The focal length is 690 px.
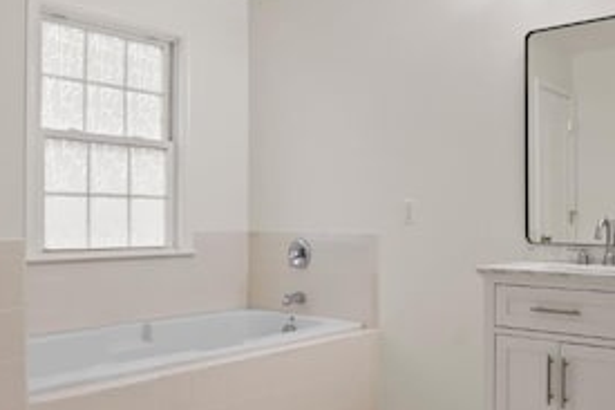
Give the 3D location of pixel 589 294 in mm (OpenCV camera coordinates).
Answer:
(1009, 320, 2438)

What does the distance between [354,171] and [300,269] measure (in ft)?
2.24

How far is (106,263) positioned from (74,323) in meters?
0.34

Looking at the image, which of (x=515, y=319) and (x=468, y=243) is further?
(x=468, y=243)

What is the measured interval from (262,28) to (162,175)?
1.11 meters

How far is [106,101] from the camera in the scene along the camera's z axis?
3797 mm

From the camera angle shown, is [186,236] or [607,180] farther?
[186,236]

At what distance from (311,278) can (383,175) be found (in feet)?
2.52

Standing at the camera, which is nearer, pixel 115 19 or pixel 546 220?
pixel 546 220

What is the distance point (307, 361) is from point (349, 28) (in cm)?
181

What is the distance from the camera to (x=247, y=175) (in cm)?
436

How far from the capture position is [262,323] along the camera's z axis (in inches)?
163

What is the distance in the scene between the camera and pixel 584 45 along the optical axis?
9.65 feet

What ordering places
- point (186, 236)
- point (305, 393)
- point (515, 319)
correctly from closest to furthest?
point (515, 319)
point (305, 393)
point (186, 236)

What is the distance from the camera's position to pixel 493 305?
8.87 feet

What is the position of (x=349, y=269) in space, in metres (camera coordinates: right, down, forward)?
(0.24, 0.36, 3.80)

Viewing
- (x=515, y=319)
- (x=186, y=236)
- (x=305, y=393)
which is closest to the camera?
(x=515, y=319)

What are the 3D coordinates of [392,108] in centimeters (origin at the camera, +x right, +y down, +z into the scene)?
(45, -50, 362)

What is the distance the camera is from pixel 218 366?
2.87 metres

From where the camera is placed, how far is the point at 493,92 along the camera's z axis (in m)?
3.24

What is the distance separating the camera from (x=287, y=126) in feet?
13.6

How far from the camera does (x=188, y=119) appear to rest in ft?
13.3

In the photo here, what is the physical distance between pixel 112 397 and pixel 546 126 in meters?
2.11
